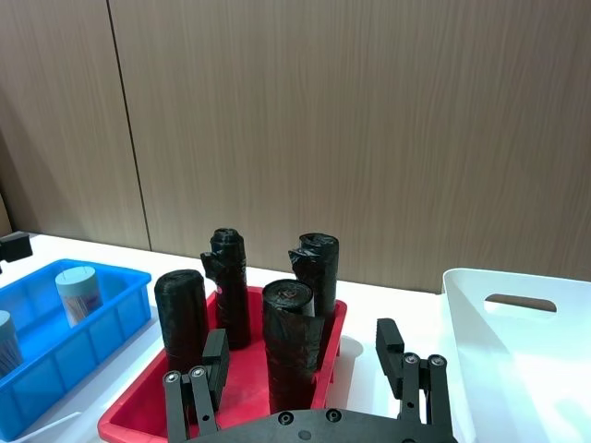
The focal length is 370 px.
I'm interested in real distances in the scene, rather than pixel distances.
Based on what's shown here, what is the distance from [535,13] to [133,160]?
67.1 cm

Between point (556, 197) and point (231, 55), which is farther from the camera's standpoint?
point (231, 55)

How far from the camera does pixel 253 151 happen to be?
0.619 metres

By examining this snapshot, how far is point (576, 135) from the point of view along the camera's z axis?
1.537 ft

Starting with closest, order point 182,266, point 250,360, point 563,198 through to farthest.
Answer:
point 250,360 < point 563,198 < point 182,266

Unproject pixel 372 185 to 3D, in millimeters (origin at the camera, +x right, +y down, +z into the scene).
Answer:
(125, -59, 576)

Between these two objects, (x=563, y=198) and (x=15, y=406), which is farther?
(x=563, y=198)

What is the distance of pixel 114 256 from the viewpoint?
2.462 ft

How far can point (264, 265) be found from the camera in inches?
27.43

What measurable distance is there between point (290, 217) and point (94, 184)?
0.429 m

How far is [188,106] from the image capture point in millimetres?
627

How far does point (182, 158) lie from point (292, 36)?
28.8 cm

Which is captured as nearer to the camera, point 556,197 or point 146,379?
point 146,379

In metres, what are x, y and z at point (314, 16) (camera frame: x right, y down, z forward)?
(0.030, -0.294, 0.516)

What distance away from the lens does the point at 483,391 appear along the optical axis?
16.30 inches

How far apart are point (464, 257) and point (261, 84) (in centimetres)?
42.1

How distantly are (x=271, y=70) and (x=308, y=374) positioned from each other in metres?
0.443

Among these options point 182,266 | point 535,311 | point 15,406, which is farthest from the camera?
point 182,266

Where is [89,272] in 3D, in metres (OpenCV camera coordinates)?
(-0.288, 0.072, 0.508)

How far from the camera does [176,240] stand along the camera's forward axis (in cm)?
73.9

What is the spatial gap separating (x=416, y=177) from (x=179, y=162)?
418 mm

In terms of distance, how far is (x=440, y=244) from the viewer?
57.6 cm

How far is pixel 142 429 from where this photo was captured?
340 mm
